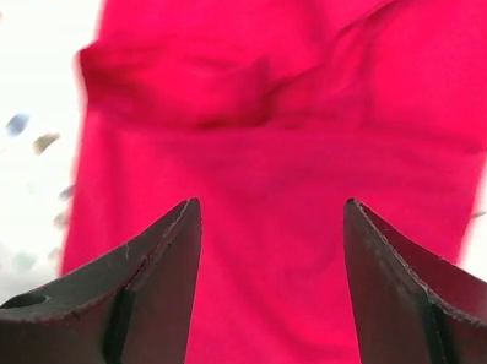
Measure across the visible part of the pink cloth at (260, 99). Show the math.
Real span ≈ 22.0 cm
Edge pixels: (83, 50), (485, 162)
Span in pixels = √((485 - 83)² + (162 - 50)²) = 417 px
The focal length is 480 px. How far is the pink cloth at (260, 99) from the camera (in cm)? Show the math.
Depth = focal length × real span / span in pixels = 480 × 22.0 / 417 = 25.3 cm
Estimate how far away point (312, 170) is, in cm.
24.9
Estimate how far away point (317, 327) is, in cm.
26.1
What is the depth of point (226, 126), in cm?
25.8
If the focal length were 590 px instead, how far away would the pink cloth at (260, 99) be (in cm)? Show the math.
Depth = focal length × real span / span in pixels = 590 × 22.0 / 417 = 31.1 cm
